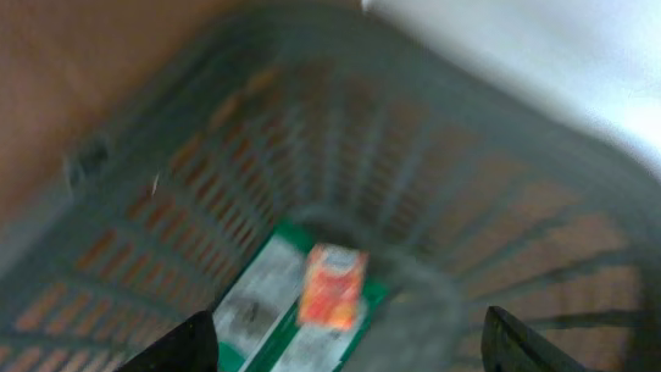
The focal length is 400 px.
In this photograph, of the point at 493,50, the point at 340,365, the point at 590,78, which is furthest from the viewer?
the point at 493,50

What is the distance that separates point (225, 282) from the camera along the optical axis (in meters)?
0.41

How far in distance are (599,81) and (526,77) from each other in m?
0.09

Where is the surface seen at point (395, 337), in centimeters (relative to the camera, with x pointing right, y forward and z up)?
(7.1, 42.6, -16.5)

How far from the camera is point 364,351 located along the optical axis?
420 mm

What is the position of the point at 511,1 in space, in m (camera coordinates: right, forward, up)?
(0.221, 0.472, 0.225)

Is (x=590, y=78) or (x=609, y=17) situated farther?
(x=590, y=78)

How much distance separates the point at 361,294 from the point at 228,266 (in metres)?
0.14

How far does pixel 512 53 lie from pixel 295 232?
373 millimetres

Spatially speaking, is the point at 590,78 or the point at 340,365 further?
the point at 590,78

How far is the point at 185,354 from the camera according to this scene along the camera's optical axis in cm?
7.9

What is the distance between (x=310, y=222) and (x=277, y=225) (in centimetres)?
3.6

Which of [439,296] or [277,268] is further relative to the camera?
[439,296]

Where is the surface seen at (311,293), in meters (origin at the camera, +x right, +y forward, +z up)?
(-0.018, 0.388, -0.105)

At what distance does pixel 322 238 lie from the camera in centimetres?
43.8

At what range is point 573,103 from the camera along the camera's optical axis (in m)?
0.50

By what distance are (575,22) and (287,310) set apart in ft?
1.47

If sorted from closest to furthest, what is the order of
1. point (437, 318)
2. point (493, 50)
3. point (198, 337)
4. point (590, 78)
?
point (198, 337) < point (437, 318) < point (590, 78) < point (493, 50)

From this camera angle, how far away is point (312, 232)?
43.5 cm

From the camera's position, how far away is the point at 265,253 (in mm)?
421

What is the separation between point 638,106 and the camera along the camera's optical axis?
17.55 inches

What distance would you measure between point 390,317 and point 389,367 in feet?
0.17

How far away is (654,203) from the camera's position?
20.4 cm
